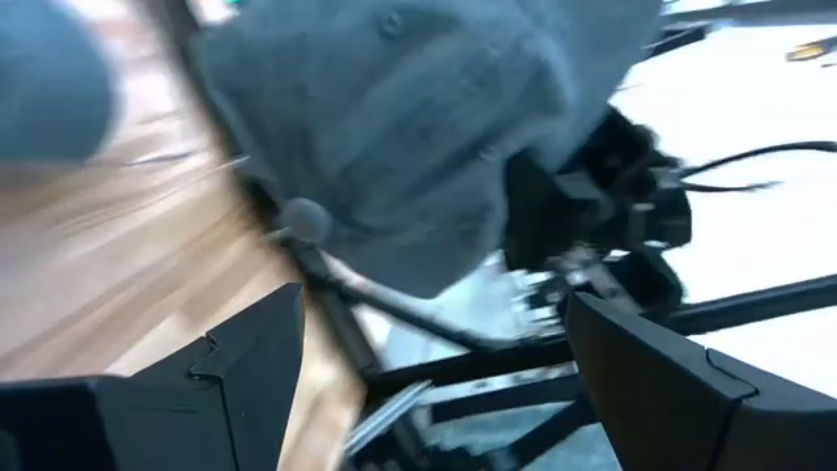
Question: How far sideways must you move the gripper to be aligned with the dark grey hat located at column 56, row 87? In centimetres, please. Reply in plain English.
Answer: Relative to the jaws, the side-to-side position of the dark grey hat located at column 56, row 87 is 26.3cm left.

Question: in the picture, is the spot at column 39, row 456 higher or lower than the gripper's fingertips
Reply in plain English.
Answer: The spot at column 39, row 456 is lower in the picture.

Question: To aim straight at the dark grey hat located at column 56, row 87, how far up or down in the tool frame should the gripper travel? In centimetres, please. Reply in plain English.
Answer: To line the gripper up with the dark grey hat located at column 56, row 87 in its own frame, it must move 5.5cm up.

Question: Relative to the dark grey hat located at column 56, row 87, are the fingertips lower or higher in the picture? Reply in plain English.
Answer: In the picture, the fingertips appear lower than the dark grey hat located at column 56, row 87.

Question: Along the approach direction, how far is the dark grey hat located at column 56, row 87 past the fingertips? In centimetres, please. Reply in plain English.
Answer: The gripper's remaining advance to be level with the dark grey hat located at column 56, row 87 is 21.1cm.

